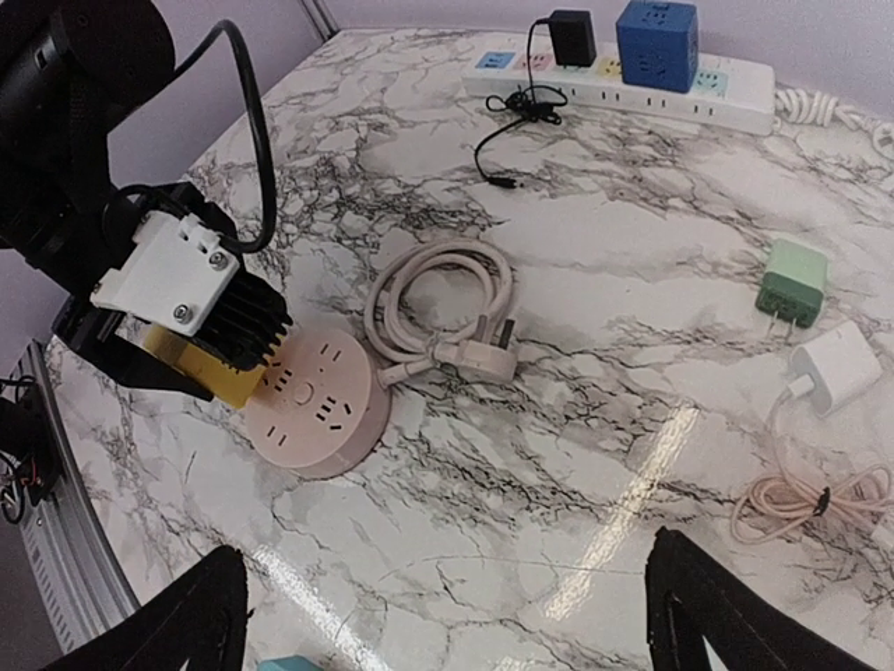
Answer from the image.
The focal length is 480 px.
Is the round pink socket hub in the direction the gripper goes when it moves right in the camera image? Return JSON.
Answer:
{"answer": "no"}
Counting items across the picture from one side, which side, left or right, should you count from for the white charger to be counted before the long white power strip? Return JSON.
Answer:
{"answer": "right"}
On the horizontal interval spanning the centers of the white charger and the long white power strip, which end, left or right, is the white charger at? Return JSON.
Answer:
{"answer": "right"}
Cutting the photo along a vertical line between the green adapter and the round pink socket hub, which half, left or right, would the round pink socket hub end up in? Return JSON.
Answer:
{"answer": "left"}
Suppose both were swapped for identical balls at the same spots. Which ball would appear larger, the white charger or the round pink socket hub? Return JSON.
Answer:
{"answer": "the white charger"}
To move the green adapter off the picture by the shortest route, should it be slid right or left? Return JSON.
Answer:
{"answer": "right"}
